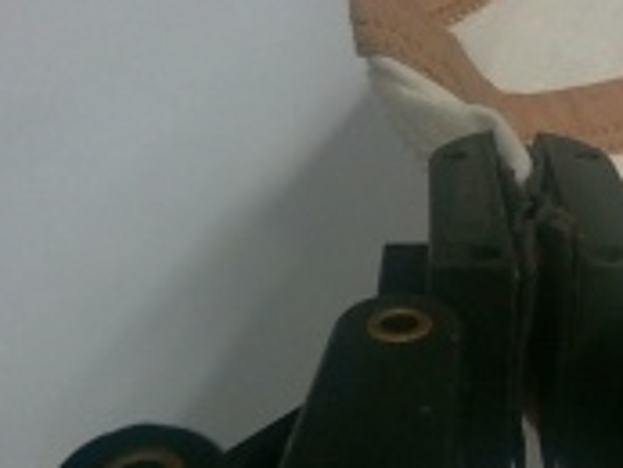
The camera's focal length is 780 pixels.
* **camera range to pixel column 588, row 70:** 15 centimeters.
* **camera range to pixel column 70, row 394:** 20 centimeters.
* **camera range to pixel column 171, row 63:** 24 centimeters.
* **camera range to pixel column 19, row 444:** 20 centimeters.
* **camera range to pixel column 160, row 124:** 23 centimeters.
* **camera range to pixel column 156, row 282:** 21 centimeters.
